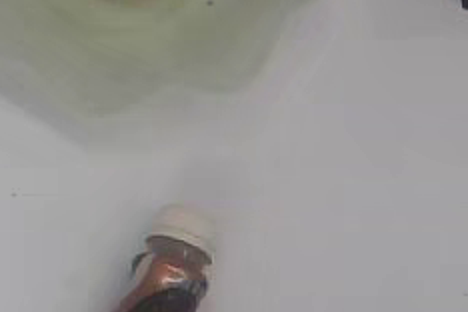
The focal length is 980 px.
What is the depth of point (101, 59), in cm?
51.7
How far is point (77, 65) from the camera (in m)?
0.509
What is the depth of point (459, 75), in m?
0.537
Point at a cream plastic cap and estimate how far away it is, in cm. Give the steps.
Location: (183, 225)
Edges: (157, 216), (213, 238)
Span in the image = √((213 - 157)² + (238 - 216)²) = 60 px
Real span ≈ 2.8 cm
Depth = focal length × real span / span in the image = 980 × 2.8 / 60 = 45.7 cm
